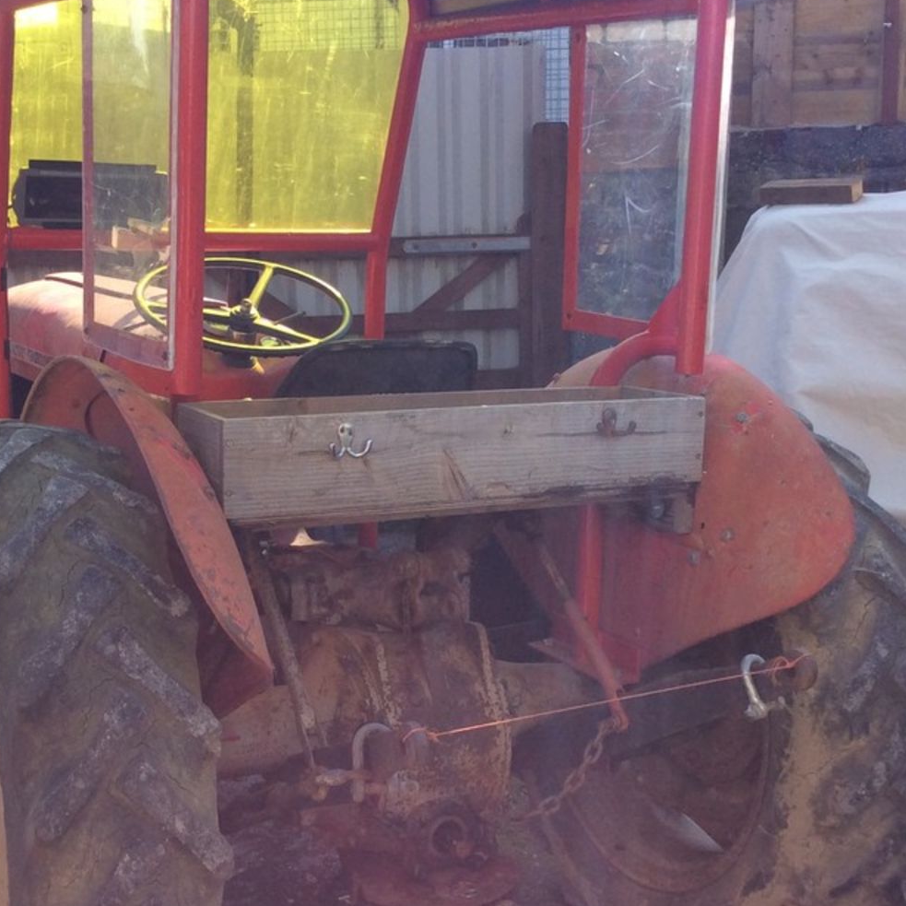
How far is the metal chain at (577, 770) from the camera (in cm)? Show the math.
Edges: (621, 720), (522, 819)
Physical size ≈ 26.6 cm
Apparent size = √((621 - 522)² + (819 - 720)²) = 140 px
Focal length ≈ 1490 px
Depth = focal length · physical size / apparent size = 1490 · 26.6 / 140 = 283.1 cm
